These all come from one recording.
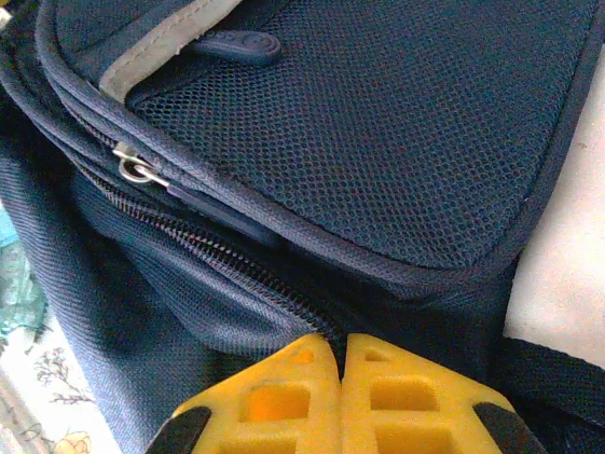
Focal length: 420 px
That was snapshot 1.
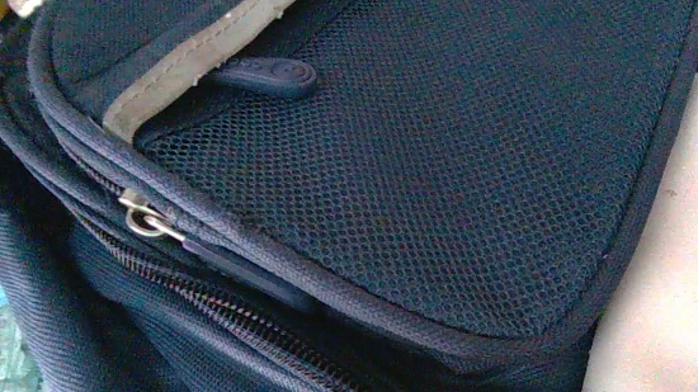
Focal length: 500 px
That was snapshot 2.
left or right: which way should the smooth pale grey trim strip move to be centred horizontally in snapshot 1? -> Right
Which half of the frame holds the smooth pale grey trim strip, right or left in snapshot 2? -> Left
